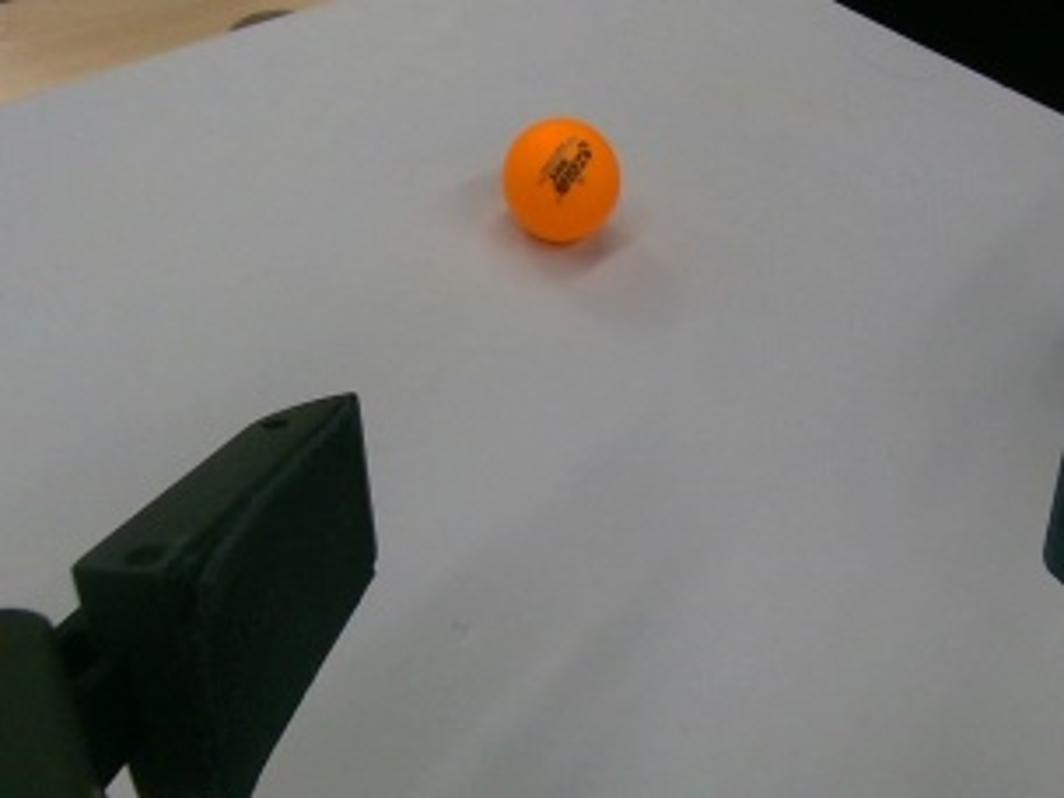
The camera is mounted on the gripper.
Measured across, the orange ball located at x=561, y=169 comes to 1.4 inches.
